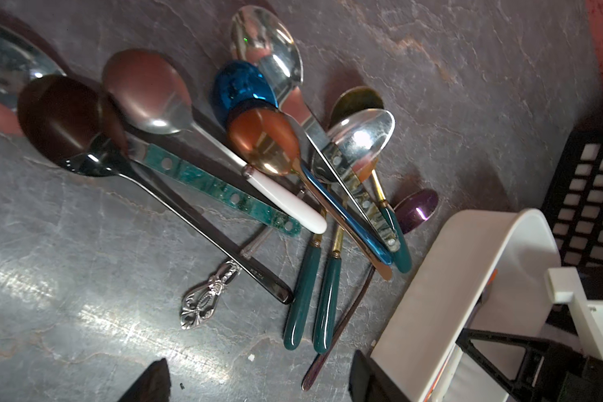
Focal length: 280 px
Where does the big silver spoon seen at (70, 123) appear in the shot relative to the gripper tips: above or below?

The big silver spoon seen at (70, 123) appears above the gripper tips in the shot.

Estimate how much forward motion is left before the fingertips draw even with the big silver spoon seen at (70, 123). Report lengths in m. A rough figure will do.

Looks like 0.07 m.

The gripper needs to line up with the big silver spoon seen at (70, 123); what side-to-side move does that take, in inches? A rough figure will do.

4 in to the left, more or less.

